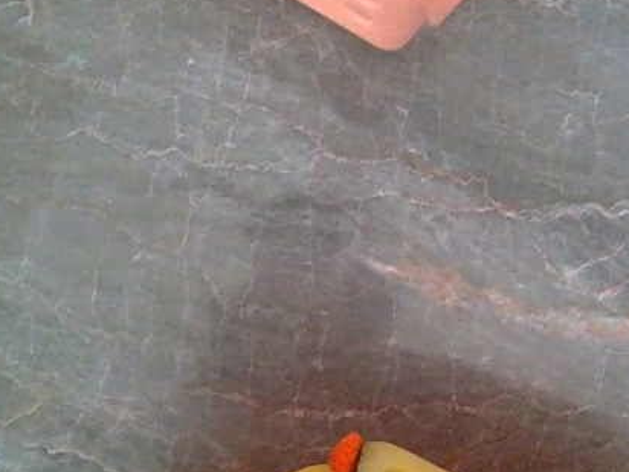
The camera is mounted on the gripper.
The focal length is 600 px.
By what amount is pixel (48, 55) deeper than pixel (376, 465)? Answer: 103 mm
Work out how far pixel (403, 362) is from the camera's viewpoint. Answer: 193 mm
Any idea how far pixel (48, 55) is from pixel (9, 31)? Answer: 13 mm
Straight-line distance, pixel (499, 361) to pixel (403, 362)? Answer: 32 mm
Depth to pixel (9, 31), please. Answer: 187 mm
